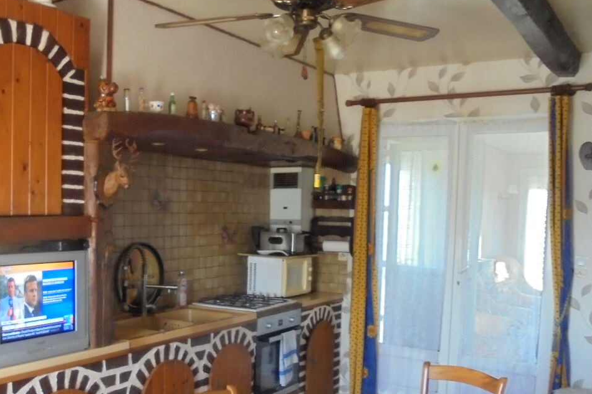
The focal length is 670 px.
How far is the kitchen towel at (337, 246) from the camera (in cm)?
530.7
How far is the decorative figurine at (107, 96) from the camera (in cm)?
306.2
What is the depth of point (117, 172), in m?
2.96
